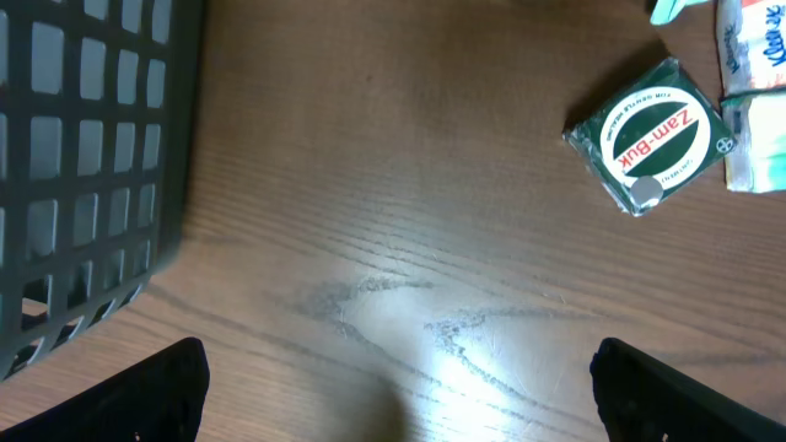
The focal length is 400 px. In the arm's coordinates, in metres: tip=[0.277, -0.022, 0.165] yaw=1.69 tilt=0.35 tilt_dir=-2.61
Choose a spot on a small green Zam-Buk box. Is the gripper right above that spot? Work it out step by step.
Small green Zam-Buk box: pixel (656, 136)
Going straight down, the gripper lands at: (432, 235)
Gap right in the picture ≈ 0.122 m
Gap up in the picture ≈ 0.065 m
Picture right, in the arm's axes = (cos(yaw), sin(yaw)) = (cos(1.69), sin(1.69)) = (-0.119, 0.993)
Picture up, in the arm's axes = (-sin(yaw), cos(yaw)) = (-0.993, -0.119)
Move = gap right × picture right + gap up × picture up = 0.122 × (-0.119, 0.993) + 0.065 × (-0.993, -0.119) = (-0.079, 0.113) m
Goal = tip + move = (0.277, -0.022) + (-0.079, 0.113) = (0.198, 0.091) m
Length of the move = √((-0.079)² + 0.113²) = 0.138 m
Lined up (within 0.02 m)? 0.138 ≥ 0.02, so no
